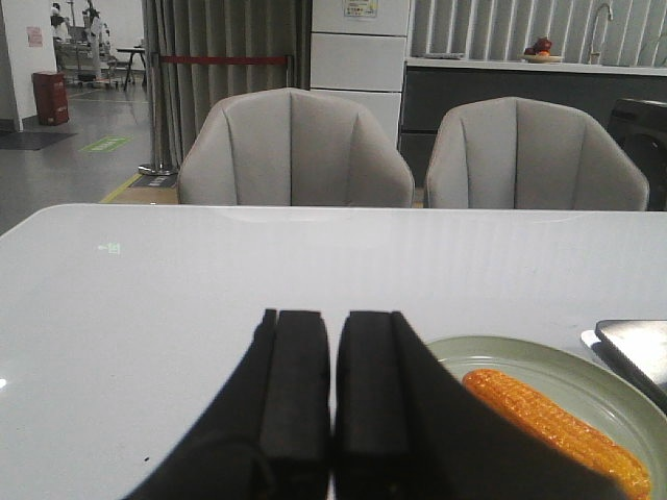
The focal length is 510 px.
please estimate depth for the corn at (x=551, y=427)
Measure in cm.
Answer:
Close to 32.5 centimetres.
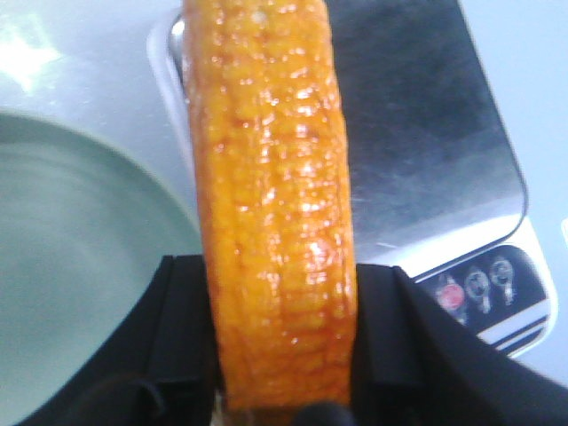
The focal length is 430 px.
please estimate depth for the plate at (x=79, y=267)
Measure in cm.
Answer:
Close to 18.6 centimetres.
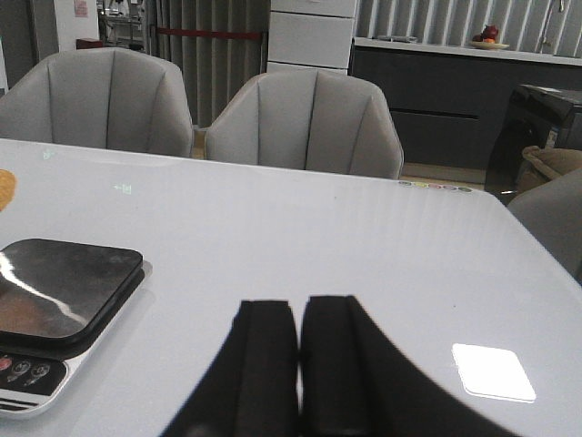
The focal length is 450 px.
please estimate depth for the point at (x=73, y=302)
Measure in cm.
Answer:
Close to 37.2 centimetres.
